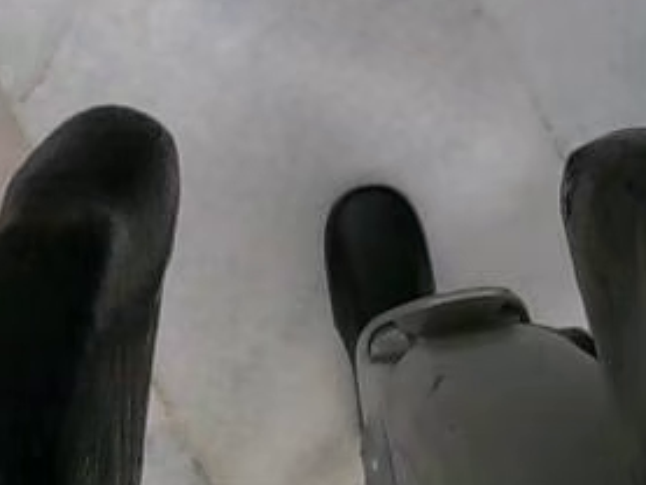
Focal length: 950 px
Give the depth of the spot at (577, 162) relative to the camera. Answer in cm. 10.7 cm
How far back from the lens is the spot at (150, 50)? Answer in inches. 24.8 in
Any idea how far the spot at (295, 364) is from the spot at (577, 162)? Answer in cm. 56.1 cm
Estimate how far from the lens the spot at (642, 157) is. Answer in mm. 90 mm
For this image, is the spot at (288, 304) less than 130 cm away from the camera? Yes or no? Yes
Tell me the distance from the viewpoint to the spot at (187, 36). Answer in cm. 62.8 cm
